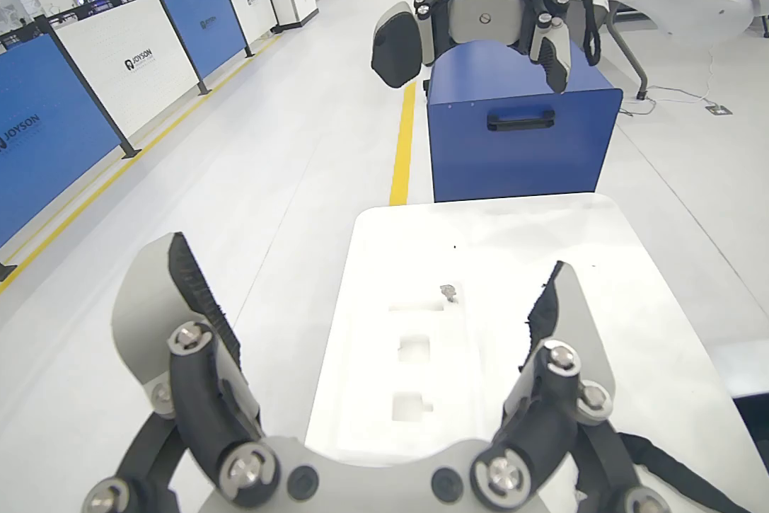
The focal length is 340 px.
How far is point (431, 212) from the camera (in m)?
0.826
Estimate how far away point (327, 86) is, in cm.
333.5
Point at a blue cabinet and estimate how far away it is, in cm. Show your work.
Position in the image: (516, 134)
Endpoints: (428, 124), (618, 111)
Size in the image = √((618 − 428)² + (124 − 111)²) = 190 px
True size ≈ 40.7 cm
Distance from the camera = focal length × true size ÷ size in the image = 340 × 40.7 ÷ 190 = 72.8 cm
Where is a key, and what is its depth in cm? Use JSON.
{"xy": [449, 289], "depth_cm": 61.1}
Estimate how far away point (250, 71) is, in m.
4.262
